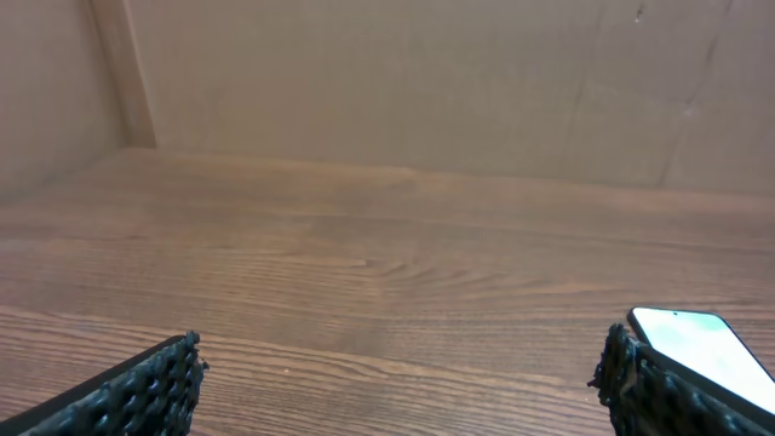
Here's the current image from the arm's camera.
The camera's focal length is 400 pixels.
Am I, at my fingertips, closer than 23 inches to the phone? Format: JSON Answer: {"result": true}
